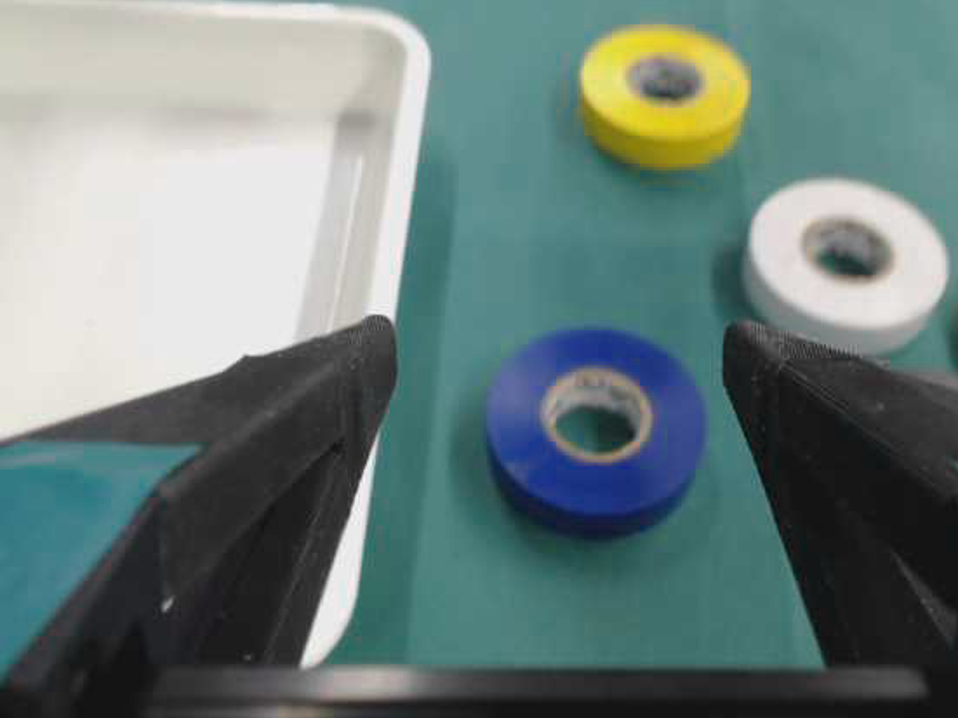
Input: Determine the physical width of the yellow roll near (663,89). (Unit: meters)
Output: 0.072 m
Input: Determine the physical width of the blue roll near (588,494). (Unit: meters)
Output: 0.072 m
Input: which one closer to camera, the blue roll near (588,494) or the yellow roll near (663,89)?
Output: the blue roll
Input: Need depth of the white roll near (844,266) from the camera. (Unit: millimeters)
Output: 443 mm
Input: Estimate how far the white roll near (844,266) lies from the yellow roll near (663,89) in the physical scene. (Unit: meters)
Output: 0.114 m
